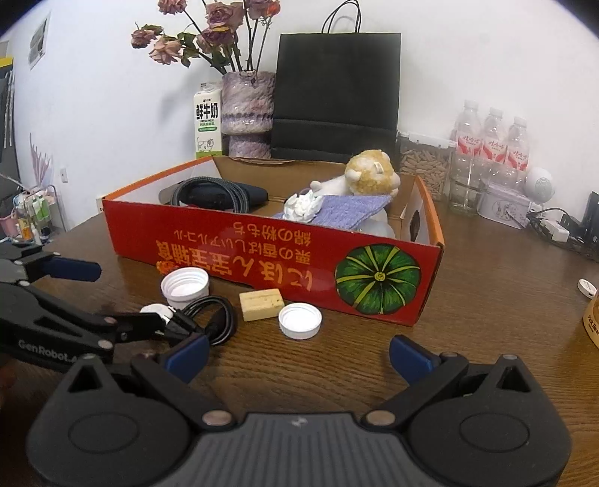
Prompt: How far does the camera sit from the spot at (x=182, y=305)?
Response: Roughly 20.8 centimeters.

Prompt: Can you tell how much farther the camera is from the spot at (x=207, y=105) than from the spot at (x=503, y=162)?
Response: Roughly 12.3 centimeters farther from the camera.

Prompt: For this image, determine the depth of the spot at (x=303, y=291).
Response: It's roughly 21.4 centimeters from the lens.

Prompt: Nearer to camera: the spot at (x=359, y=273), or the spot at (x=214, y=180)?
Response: The spot at (x=359, y=273) is closer to the camera.

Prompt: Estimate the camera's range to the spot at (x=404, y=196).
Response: Close to 36.3 centimeters.

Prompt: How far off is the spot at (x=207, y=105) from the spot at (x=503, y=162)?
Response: 69.1 centimeters or so.

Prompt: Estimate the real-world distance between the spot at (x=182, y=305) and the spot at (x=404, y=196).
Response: Estimated: 31.6 centimeters.

